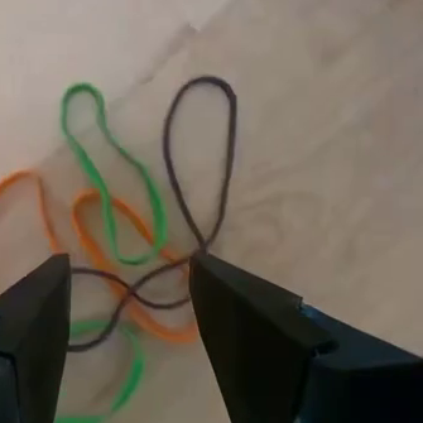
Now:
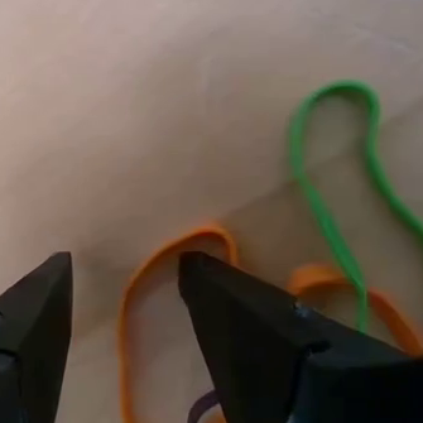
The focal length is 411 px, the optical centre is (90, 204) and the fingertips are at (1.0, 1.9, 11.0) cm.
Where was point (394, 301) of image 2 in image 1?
[128, 203]
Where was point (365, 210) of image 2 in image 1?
[106, 153]
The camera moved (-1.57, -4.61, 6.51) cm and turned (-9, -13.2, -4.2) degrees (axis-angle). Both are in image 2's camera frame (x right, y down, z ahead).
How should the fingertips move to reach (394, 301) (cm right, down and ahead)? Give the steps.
Same point in image 1: (128, 203)
Lens distortion: small
Without the rotation = (128, 203) rotated by (9, 13.2, 4.2) degrees = (231, 143)
Shift in x = 231 - 394 = -163 px
Pixels from centre = 231 - 90 = 141 px
Depth = (focal length × move right - pixels from centre × move ahead) / shift = (411 × (-1.57) - 141 × 6.51) / (-163) = (-645.27 - 917.91) / (-163) = -1563.18 / (-163) = 9.6 cm
Right of the camera = (x - centre x) × depth / focal length = (394 - 90) × 9.6 / 411 = 7.1 cm
Down from the camera = (y - centre y) × depth / focal length = (301 - 204) × 9.6 / 411 = 2.3 cm
From the fingertips = (right, down, depth) - fingertips = (7.1, 2.3, 9.6) - (1.0, 1.9, 11.0) = (6.1, 0.4, -1.4) cm
Is that point where the fingertips would close? no
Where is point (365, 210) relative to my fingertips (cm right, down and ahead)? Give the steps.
Same point in image 1: (106, 153)
Lens distortion: small
Without the rotation = (106, 153) rotated by (9, 13.2, 4.2) degrees = (212, 87)
Shift in x = 212 - 365 = -153 px
Pixels from centre = 212 - 90 = 122 px
Depth = (focal length × move right - pixels from centre × move ahead) / shift = (411 × (-1.57) - 122 × 6.51) / (-153) = (-645.27 - 794.22) / (-153) = -1439.49 / (-153) = 9.4 cm
Right of the camera = (x - centre x) × depth / focal length = (365 - 90) × 9.4 / 411 = 6.3 cm
Down from the camera = (y - centre y) × depth / focal length = (210 - 204) × 9.4 / 411 = 0.1 cm
From the fingertips = (right, down, depth) - fingertips = (6.3, 0.1, 9.4) - (1.0, 1.9, 11.0) = (5.3, -1.8, -1.6) cm
Is that point where the fingertips would close? no
